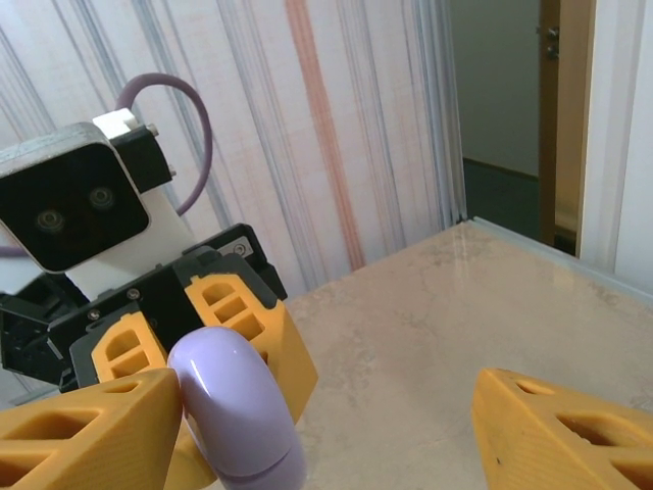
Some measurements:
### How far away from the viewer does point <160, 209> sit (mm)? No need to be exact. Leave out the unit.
170

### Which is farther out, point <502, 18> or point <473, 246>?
point <502, 18>

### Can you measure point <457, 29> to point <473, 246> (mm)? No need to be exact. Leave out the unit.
2674

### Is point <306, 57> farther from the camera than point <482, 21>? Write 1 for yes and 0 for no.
0

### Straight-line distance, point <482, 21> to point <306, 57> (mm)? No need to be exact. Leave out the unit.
2507

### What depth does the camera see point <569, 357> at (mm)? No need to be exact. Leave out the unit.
487

